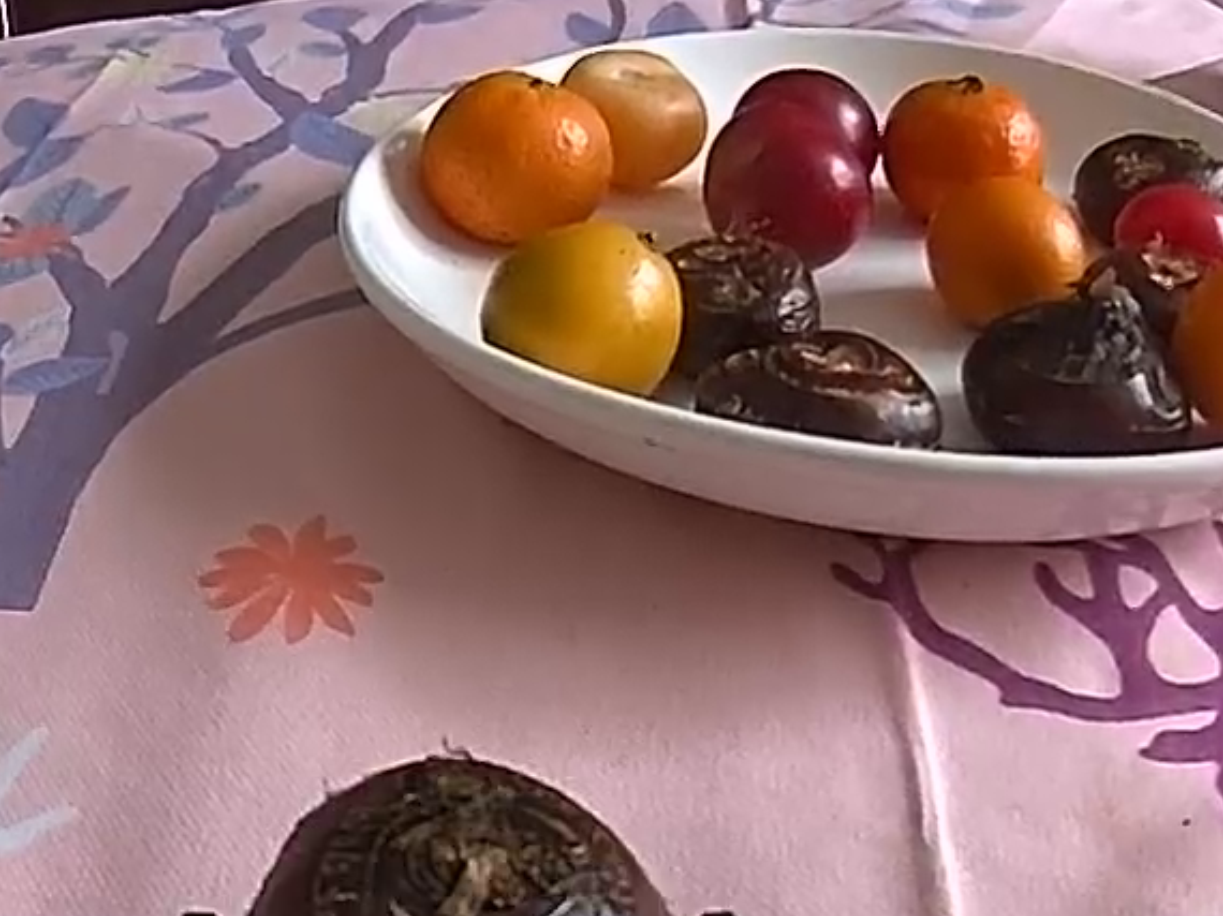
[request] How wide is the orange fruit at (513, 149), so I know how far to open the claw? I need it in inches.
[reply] 1.8
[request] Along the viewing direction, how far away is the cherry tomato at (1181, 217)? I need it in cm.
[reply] 27.2
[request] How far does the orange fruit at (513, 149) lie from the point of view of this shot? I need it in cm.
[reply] 29.9
